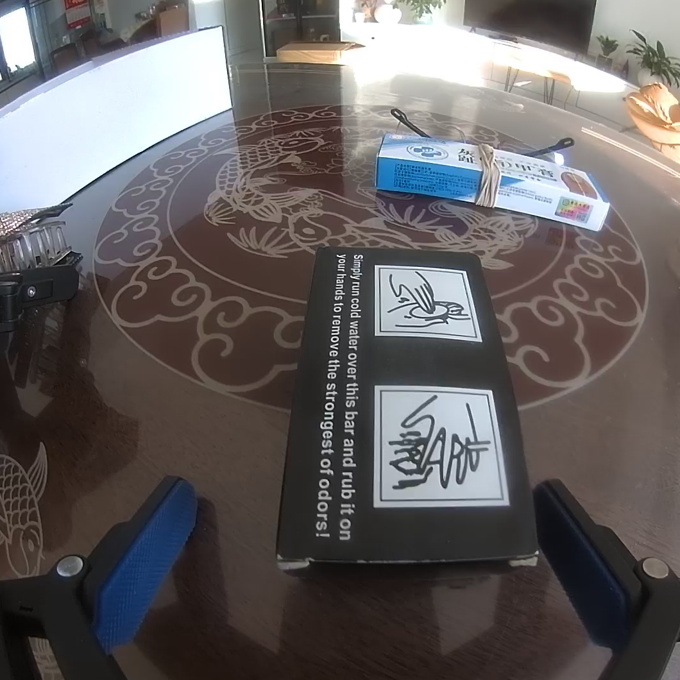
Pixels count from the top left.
Test: the black box width greater than 10 cm? Answer in JSON. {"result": false}
What's the distance to the black box from the camera position? [cm] Answer in JSON. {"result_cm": 8.1}
